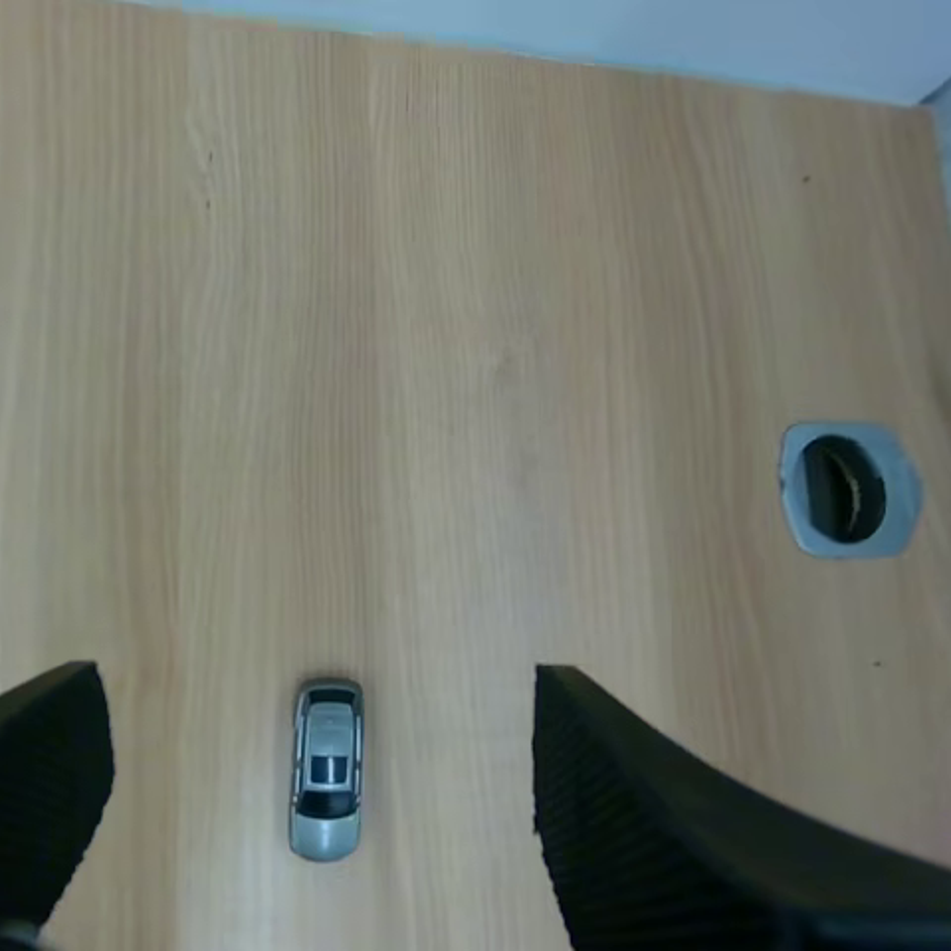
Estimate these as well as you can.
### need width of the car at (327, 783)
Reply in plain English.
For the car at (327, 783), the width is 25 millimeters.

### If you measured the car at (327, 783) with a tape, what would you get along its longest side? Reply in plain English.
The true length of the car at (327, 783), not its pixel size, is 67 millimeters.

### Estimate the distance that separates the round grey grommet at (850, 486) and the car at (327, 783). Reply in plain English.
The straight-line distance between the round grey grommet at (850, 486) and the car at (327, 783) is 293 millimeters.

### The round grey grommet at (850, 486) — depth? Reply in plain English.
The round grey grommet at (850, 486) appears at a camera distance of 384 millimeters.

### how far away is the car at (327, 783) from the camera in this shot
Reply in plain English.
The range from the camera to the car at (327, 783) is 286 millimeters.

